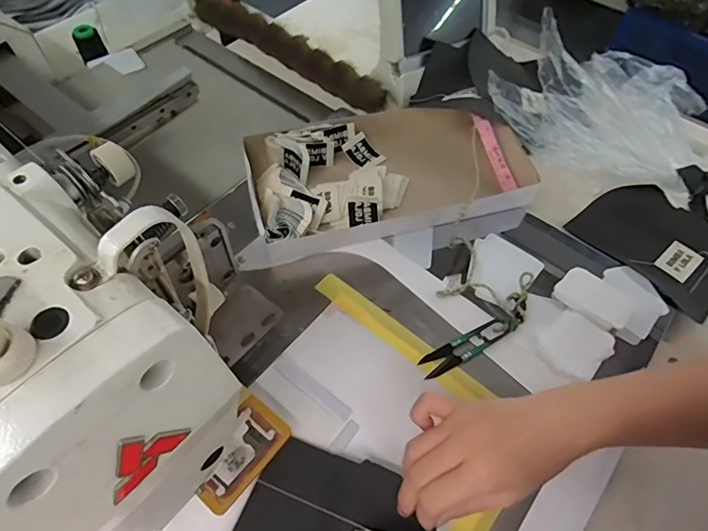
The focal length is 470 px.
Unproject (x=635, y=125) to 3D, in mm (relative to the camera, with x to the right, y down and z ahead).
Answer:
(325, -162, 539)

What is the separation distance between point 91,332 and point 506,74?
0.654m

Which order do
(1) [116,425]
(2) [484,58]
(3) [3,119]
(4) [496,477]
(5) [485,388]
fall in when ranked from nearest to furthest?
(1) [116,425], (4) [496,477], (5) [485,388], (3) [3,119], (2) [484,58]

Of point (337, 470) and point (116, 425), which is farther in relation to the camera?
point (337, 470)

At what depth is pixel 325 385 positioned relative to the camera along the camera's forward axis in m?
0.418

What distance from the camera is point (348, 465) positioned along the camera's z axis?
371 millimetres

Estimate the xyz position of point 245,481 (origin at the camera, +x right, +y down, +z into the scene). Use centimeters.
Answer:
(-8.3, 16.5, 35.6)

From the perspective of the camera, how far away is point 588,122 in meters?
0.559

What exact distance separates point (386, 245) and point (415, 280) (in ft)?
0.171

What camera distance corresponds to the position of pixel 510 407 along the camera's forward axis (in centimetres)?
33.4

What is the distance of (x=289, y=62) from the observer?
66.6 cm

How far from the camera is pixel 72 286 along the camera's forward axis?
0.174 m

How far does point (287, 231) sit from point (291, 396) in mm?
162

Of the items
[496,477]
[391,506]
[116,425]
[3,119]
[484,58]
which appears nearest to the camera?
[116,425]

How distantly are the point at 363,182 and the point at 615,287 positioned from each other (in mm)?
289

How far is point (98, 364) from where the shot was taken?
0.158 metres

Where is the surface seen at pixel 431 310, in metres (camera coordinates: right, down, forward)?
(0.077, 0.045, 0.462)

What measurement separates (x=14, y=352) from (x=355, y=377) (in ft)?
0.993

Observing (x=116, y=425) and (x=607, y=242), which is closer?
(x=116, y=425)

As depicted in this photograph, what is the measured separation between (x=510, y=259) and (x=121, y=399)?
1.421 ft

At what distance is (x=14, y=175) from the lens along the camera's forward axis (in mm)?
205

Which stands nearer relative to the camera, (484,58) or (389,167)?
(389,167)

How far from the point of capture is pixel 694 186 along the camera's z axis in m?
0.524
